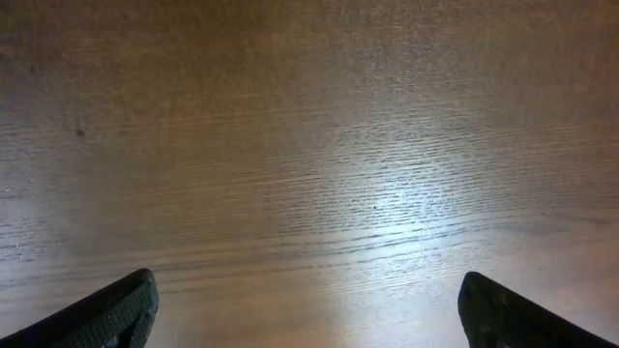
What's the as-the-crow-flies distance from the spot at pixel (300, 293) to the spot at pixel (130, 322) (mm)? Leave out the unit. 145
Estimate the distance that separates the spot at pixel (394, 241) and the spot at pixel (228, 138). Give it in mm. Leave out the unit. 123
Please report the distance between the lens and the spot at pixel (300, 293). Give it in mm. Leave out the unit. 213
Answer this for the image: the spot at pixel (130, 322) closer to the camera than the spot at pixel (394, 241)? yes
Could you tell me how far apart the spot at pixel (33, 214) and the spot at pixel (541, 22) really are (mm)? Leave out the unit. 271
How much distance separates the camera from the spot at pixel (228, 138) (mm)? Leave out the unit. 155
Camera-to-spot at pixel (33, 214) range (mm)? Leave out the unit. 158
what depth is the spot at pixel (270, 158) at
Give it in mm. Leave out the unit. 163
